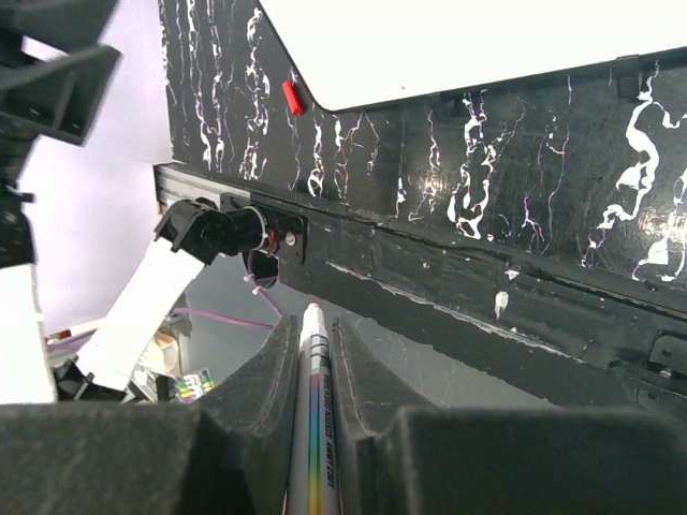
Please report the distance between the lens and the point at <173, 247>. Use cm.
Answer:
55.2 cm
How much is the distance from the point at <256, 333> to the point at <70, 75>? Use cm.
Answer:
52.2 cm
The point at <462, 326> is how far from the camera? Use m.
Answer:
0.496 m
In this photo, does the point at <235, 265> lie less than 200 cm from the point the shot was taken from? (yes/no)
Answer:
Yes
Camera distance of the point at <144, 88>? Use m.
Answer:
0.813 m
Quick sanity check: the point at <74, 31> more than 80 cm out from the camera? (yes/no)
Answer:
No
